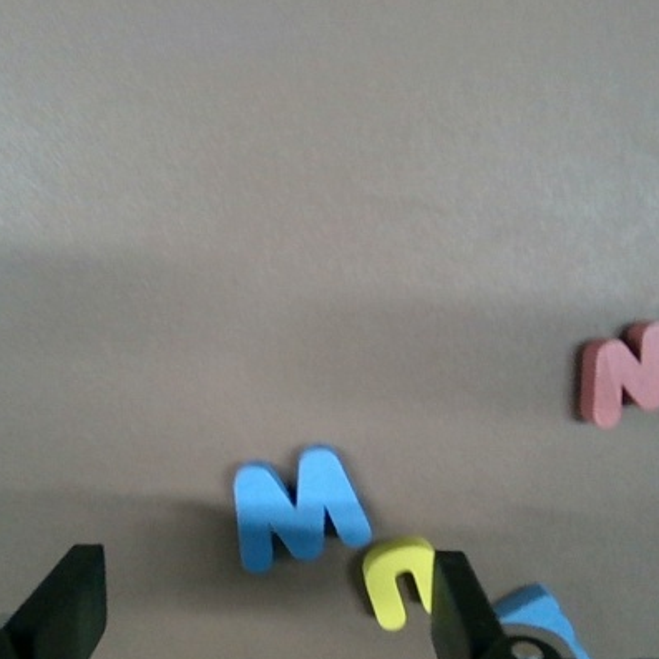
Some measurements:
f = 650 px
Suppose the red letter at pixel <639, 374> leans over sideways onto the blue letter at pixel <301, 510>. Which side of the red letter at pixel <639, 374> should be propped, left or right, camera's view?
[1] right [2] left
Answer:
2
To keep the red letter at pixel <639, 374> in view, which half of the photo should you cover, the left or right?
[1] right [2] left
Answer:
2
